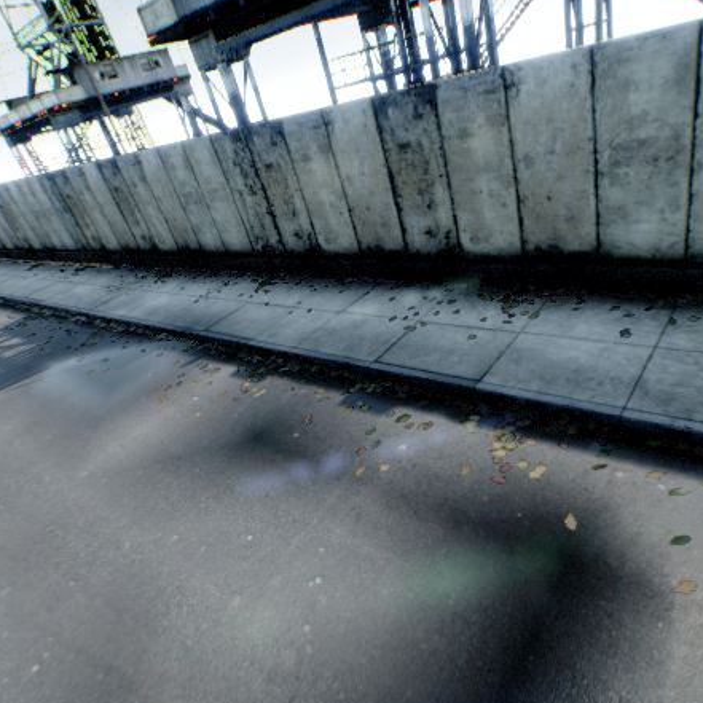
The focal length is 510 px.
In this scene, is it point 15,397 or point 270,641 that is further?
point 15,397

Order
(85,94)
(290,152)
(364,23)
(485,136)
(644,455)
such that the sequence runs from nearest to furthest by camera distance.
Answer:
(644,455)
(485,136)
(290,152)
(364,23)
(85,94)

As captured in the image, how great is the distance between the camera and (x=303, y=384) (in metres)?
8.45

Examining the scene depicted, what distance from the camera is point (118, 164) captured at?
15.5 meters

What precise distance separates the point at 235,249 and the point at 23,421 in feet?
21.2

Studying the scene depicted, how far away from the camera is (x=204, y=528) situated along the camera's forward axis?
6.15 metres

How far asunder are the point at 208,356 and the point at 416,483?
20.1 ft

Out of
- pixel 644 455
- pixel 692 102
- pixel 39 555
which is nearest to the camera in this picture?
pixel 644 455

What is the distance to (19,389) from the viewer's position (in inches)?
461

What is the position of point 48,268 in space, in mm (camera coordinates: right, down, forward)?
(-12640, -3419, 22263)

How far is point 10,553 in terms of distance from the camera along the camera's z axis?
677cm

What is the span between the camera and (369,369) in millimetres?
8014

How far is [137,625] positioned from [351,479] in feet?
8.77

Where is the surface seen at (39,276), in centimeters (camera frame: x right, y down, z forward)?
(-1247, -295, 2130)

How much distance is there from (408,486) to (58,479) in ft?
18.5

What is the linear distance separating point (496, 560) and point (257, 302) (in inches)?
339

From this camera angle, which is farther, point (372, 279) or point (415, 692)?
point (372, 279)

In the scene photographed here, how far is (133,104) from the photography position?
37560mm

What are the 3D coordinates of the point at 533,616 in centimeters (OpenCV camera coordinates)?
(152, 221, 410)

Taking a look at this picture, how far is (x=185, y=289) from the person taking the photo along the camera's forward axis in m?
14.3

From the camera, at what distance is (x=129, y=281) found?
54.8 ft

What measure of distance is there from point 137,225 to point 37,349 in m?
5.09

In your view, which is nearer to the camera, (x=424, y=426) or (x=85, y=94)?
(x=424, y=426)
